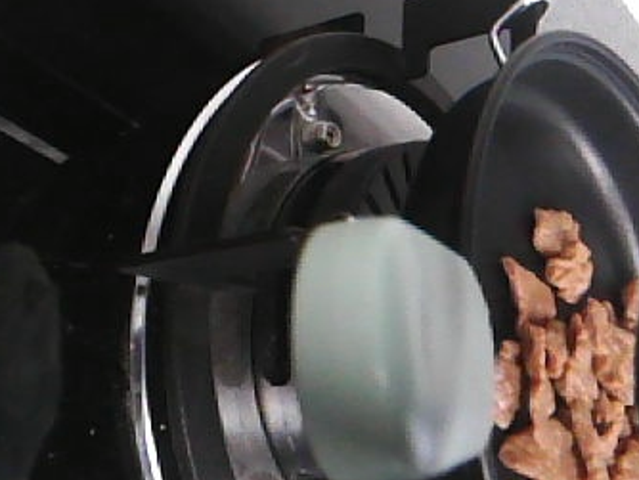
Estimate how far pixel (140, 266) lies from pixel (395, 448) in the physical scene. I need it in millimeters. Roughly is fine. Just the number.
109
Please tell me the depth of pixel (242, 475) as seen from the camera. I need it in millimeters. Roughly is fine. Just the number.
231
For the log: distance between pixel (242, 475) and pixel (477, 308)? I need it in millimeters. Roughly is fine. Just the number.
109
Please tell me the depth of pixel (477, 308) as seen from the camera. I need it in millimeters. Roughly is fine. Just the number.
141
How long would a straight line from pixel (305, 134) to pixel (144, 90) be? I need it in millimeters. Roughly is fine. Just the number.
43
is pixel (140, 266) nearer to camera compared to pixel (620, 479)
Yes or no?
Yes
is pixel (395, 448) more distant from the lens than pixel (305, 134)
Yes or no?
No
